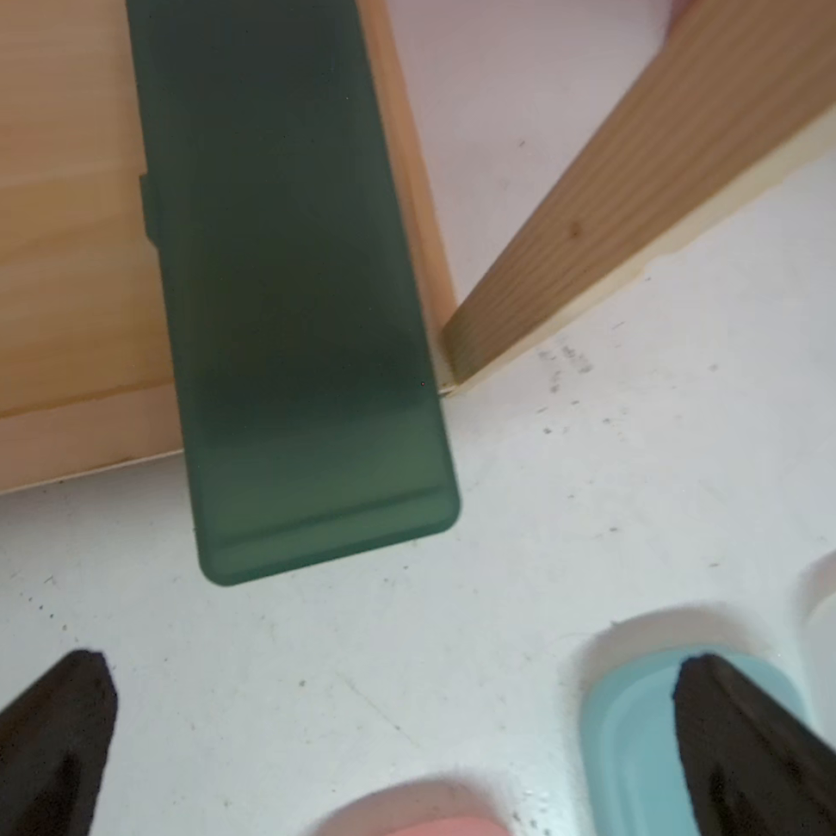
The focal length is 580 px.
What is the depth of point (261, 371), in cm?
15.4
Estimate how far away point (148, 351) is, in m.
0.174
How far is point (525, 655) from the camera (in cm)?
19.8
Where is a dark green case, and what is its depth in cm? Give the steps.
Pixel: (319, 464)
Edges: (151, 239), (397, 199)
Apparent size = √((397 - 151)² + (239 - 199)²) = 249 px
Real size ≈ 6.9 cm
Distance = focal length × real size / apparent size = 580 × 6.9 / 249 = 16.1 cm
